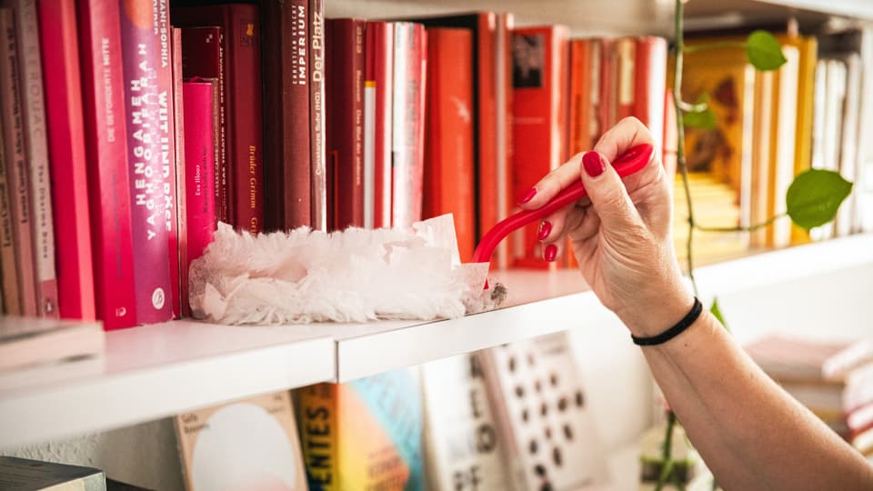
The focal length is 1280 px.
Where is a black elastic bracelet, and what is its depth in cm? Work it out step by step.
Pixel: (672, 329)
Endpoints: (637, 345), (702, 309)
Size in the image = √((702 − 637)² + (345 − 309)²) = 74 px
Real size ≈ 6.3 cm
Distance from the camera = focal length × real size / size in the image = 1280 × 6.3 / 74 = 109.0 cm
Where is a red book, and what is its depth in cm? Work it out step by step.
Pixel: (178, 175)
Endpoints: (175, 27), (181, 314)
Size in the image = √((181 − 175)² + (314 − 27)²) = 287 px
Real size ≈ 19.8 cm
Distance from the camera = focal length × real size / size in the image = 1280 × 19.8 / 287 = 88.3 cm
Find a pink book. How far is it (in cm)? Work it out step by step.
Pixel: (198, 176)
Endpoints: (189, 313), (200, 82)
Size in the image = √((200 − 189)² + (313 − 82)²) = 231 px
Real size ≈ 16.2 cm
Distance from the camera = focal length × real size / size in the image = 1280 × 16.2 / 231 = 89.8 cm
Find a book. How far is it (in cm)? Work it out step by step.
Pixel: (537, 120)
Endpoints: (526, 265), (543, 27)
Size in the image = √((543 − 526)² + (265 − 27)²) = 239 px
Real size ≈ 21.0 cm
Distance from the camera = focal length × real size / size in the image = 1280 × 21.0 / 239 = 112.5 cm
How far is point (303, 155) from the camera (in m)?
0.92
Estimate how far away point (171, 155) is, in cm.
86.7
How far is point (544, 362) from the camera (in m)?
1.41
